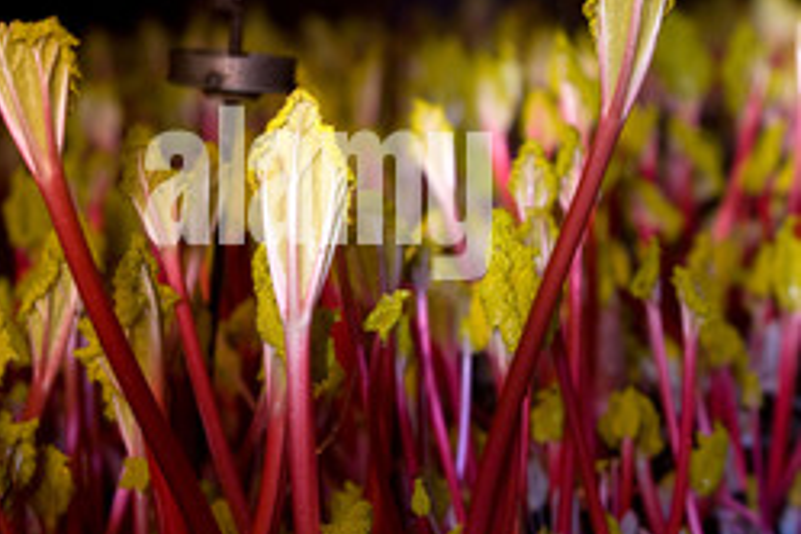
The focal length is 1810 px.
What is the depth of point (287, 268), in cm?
106.8
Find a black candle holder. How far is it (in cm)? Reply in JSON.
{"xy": [233, 59], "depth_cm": 126.1}
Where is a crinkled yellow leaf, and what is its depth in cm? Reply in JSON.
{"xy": [300, 204], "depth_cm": 105.9}
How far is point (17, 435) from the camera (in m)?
1.12
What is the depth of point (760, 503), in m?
1.44
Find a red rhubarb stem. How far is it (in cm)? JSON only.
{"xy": [509, 416], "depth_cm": 112.1}
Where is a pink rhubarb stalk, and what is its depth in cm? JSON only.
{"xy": [619, 72], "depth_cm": 109.0}
